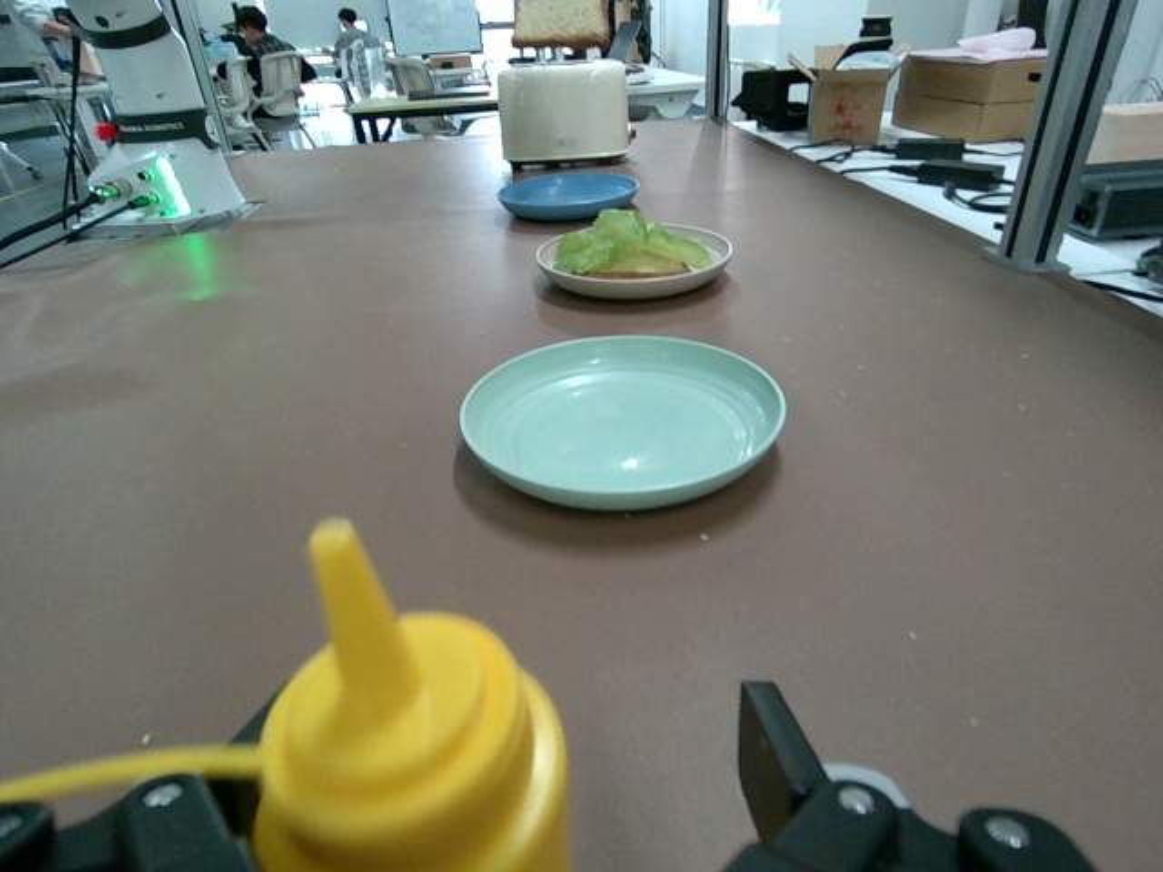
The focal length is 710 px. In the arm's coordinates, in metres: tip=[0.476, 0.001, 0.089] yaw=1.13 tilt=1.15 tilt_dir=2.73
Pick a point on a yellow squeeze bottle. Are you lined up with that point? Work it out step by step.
Yellow squeeze bottle: at (413, 749)
Where the gripper would land, going straight down: below the picture
Error right in the picture ≈ -0.016 m
Error up in the picture ≈ -0.039 m (measured in the arm's xy plane; from this camera angle, the point appears above the landing spot)
Picture right, in the arm's axes = (cos(yaw), sin(yaw)) = (cos(1.13), sin(1.13)) = (0.427, 0.904)
Picture up, in the arm's axes = (-sin(yaw), cos(yaw)) = (-0.904, 0.427)
Move = error right × picture right + error up × picture up = -0.016 × (0.427, 0.904) + (-0.039) × (-0.904, 0.427) = (0.028, -0.031) m
New position = tip + move = (0.476, 0.001) + (0.028, -0.031) = (0.504, -0.030) m
Length of the move = √(0.028² + (-0.031)²) = 0.042 m
Lined up (within 0.02 m)? 0.042 ≥ 0.02, so no
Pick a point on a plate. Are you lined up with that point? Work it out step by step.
Plate: at (607, 422)
Where the gripper would land, going straight down: below the picture
Error right in the picture ≈ 0.023 m
Error up in the picture ≈ 0.284 m
Picture right, in the arm's axes = (cos(yaw), sin(yaw)) = (cos(1.13), sin(1.13)) = (0.427, 0.904)
Picture up, in the arm's axes = (-sin(yaw), cos(yaw)) = (-0.904, 0.427)
Move = error right × picture right + error up × picture up = 0.023 × (0.427, 0.904) + 0.284 × (-0.904, 0.427) = (-0.247, 0.142) m
New position = tip + move = (0.476, 0.001) + (-0.247, 0.142) = (0.229, 0.143) m
Length of the move = √((-0.247)² + 0.142²) = 0.285 m
Lined up (within 0.02 m)? 0.285 ≥ 0.02, so no
